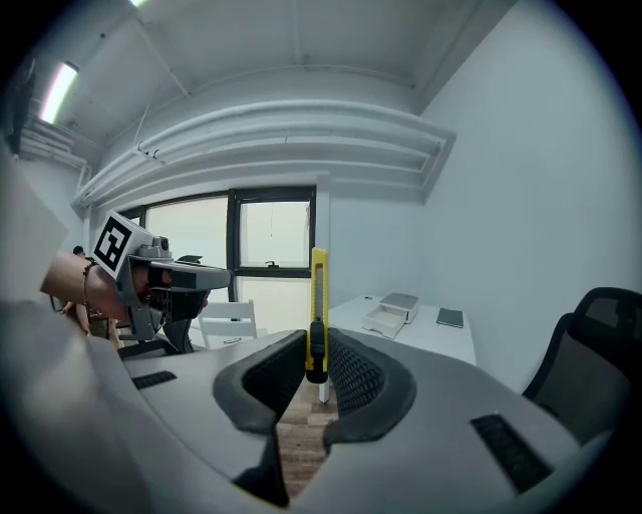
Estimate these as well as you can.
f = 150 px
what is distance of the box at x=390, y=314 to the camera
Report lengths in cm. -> Around 80.0 cm.
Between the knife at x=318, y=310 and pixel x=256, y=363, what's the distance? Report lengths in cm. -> Somewhere around 5.9 cm.
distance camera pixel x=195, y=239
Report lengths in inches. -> 58.8 in or so.
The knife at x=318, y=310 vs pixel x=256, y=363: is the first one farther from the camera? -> yes
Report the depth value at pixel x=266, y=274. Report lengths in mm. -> 1508 mm, roughly.
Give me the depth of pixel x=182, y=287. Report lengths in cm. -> Depth: 14.2 cm.
